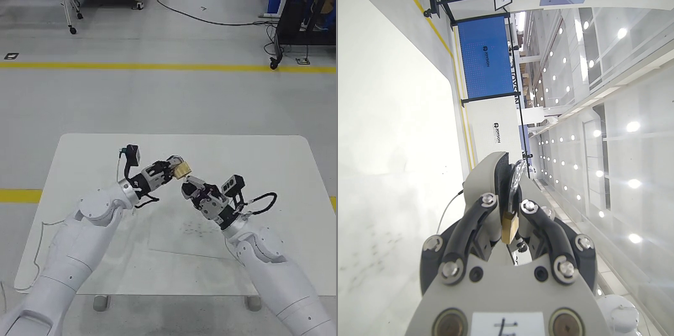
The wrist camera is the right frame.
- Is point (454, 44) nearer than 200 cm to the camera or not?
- No
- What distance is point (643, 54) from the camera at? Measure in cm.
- 437 cm
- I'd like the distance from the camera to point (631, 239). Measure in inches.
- 245 in
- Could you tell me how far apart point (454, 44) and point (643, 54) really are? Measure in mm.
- 5772 mm
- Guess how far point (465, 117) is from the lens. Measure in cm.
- 318 cm
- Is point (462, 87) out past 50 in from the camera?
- Yes
